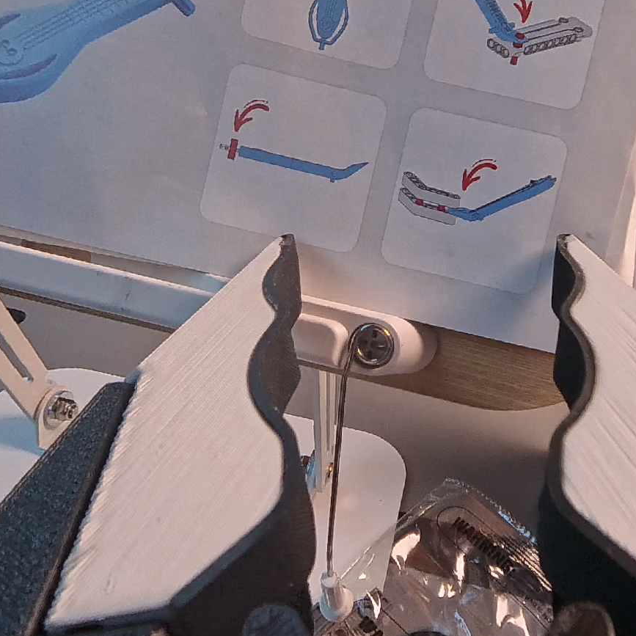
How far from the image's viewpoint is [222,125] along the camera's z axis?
15.7cm

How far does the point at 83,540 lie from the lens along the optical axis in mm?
75

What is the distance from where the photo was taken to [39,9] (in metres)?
0.17

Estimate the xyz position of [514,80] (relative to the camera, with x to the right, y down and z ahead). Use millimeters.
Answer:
(51, -61, 141)

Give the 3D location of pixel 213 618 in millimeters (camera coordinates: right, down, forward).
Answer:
(-10, 32, 69)

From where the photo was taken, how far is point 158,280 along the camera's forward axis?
156 millimetres

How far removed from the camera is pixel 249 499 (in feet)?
0.25

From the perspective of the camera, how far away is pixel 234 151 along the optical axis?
0.514 feet

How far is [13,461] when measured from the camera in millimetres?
325

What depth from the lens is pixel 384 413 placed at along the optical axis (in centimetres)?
37.4

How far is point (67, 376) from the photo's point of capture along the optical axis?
38.0cm
